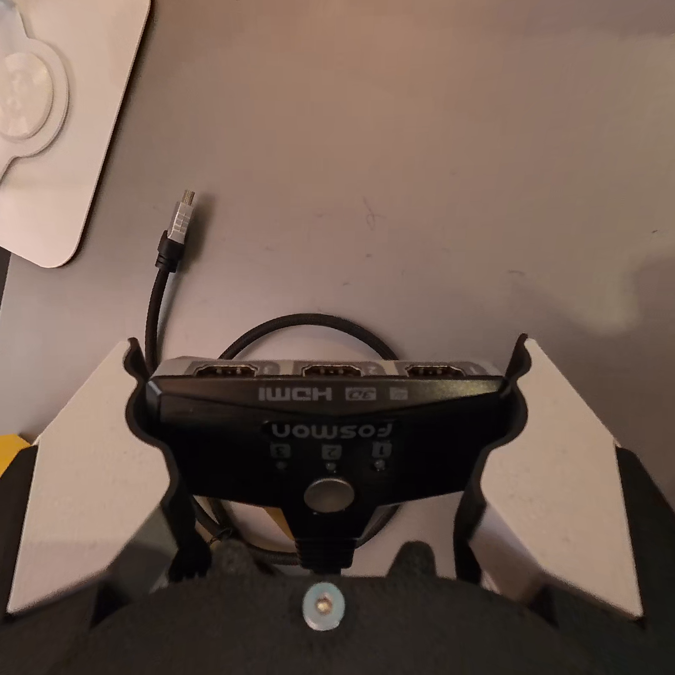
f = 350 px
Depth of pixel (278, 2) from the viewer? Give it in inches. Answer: That's 9.6 in.
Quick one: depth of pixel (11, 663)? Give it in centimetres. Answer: It's about 4.2 cm away.
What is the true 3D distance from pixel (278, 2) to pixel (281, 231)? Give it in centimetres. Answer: They're about 14.6 cm apart.
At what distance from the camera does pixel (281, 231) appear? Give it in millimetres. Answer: Roughly 240 mm.
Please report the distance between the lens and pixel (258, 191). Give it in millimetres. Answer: It's roughly 244 mm from the lens.
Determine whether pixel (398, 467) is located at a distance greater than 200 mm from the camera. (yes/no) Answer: no
